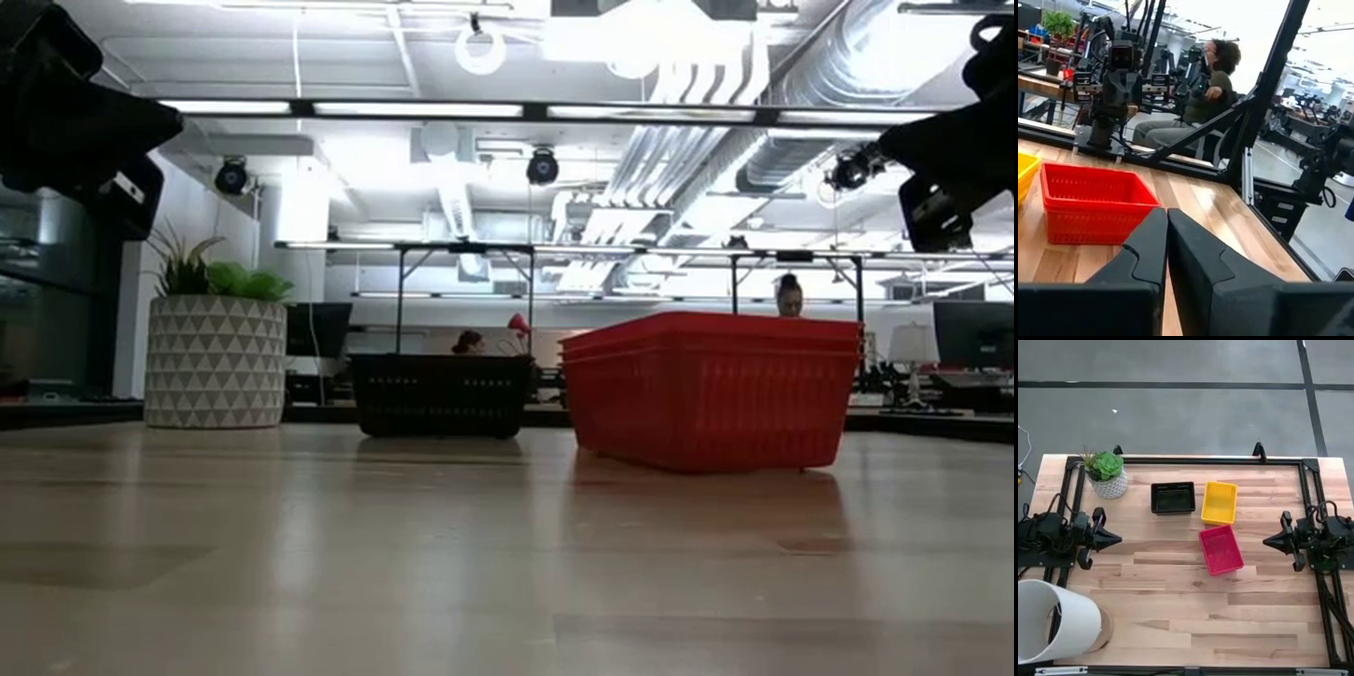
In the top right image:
Question: At what distance from the camera does the spot at [1072, 157] appear? Use inches.
Answer: about 26.6 in

Question: Compute the depth of the spot at [1232, 209] in camera coordinates. Use inches.
Answer: about 27.1 in

Question: Tell me which of the spot at [1144, 197] and the spot at [1069, 241] sits nearer to the lens.
Answer: the spot at [1069, 241]

Question: I want to know how far the spot at [1266, 233] is from the camera. Use inches.
Answer: about 24.9 in

Question: Tell me how far into the scene the spot at [1287, 253] sits, measured from the camera. Use inches.
Answer: about 22.5 in

Question: distance from the spot at [1266, 233] to the spot at [1069, 241]? Use inches.
Answer: about 15.9 in

Question: Guess how far the spot at [1148, 179] is from the lens. Use inches.
Answer: about 27.5 in

